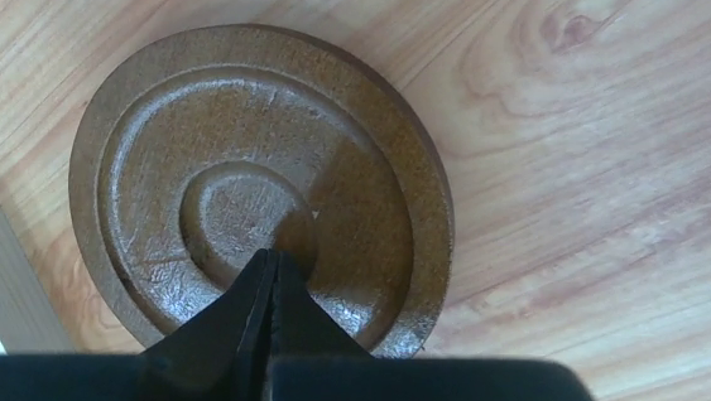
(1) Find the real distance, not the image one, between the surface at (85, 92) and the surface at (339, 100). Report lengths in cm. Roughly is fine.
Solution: Best guess: 8 cm.
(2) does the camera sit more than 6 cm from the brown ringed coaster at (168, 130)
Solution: yes
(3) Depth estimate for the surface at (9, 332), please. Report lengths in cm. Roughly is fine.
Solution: Estimated at 17 cm.
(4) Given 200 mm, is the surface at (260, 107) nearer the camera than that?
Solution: yes
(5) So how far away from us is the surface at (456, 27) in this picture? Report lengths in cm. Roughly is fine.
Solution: Around 13 cm.
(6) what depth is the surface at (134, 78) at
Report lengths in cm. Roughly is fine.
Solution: Its depth is about 13 cm.
